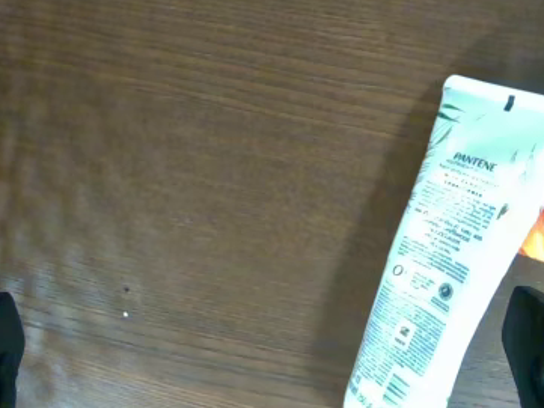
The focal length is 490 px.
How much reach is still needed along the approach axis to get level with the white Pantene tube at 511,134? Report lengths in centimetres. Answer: 13.8cm
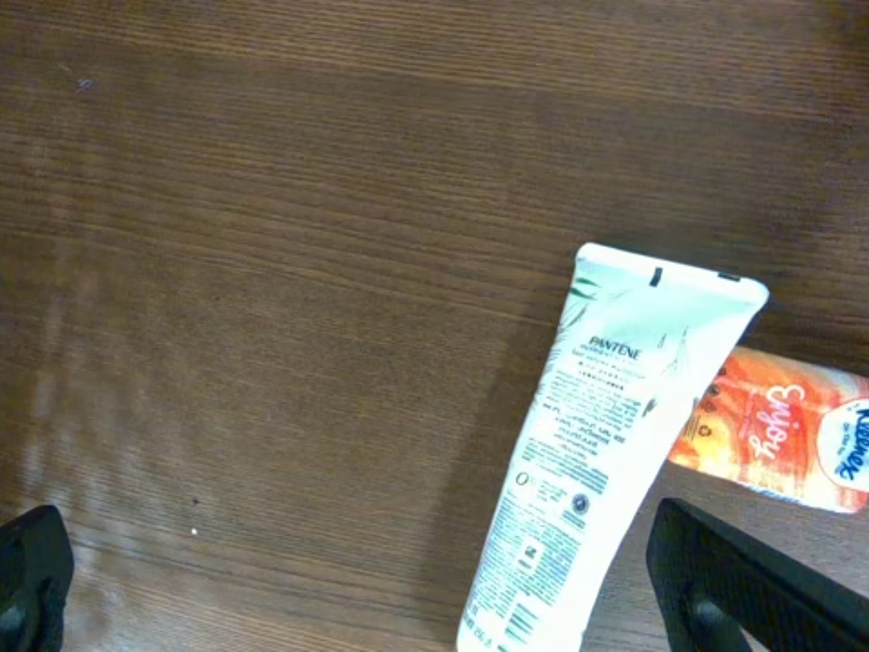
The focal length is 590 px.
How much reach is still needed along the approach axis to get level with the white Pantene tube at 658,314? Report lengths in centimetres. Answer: 13.9cm
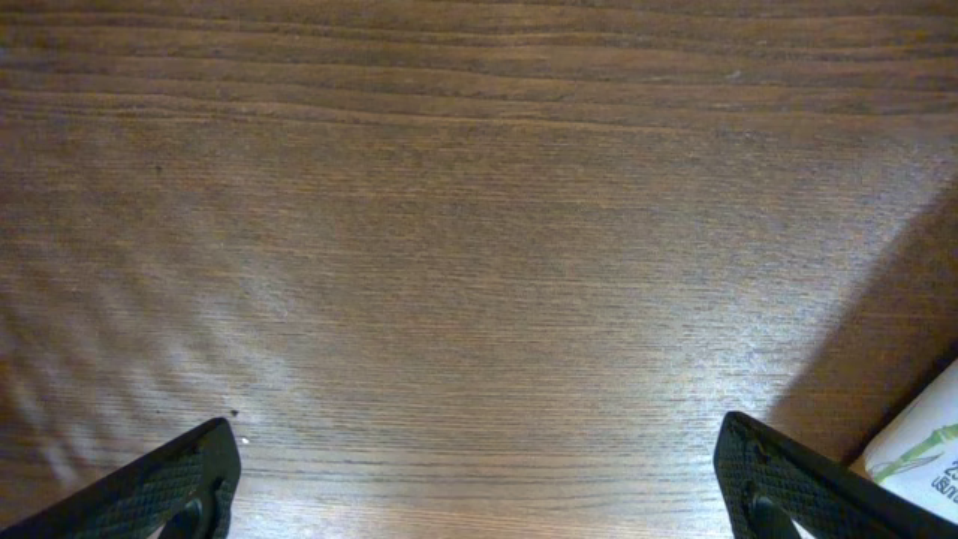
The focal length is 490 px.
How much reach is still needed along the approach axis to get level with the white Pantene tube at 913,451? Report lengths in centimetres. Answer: 6.7cm
